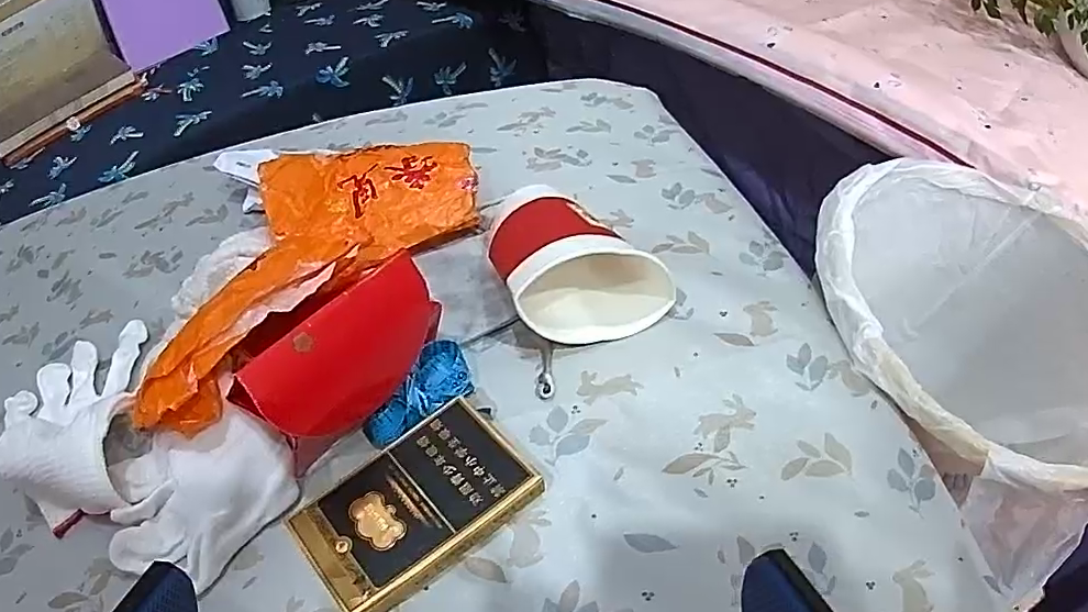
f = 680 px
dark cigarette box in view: true
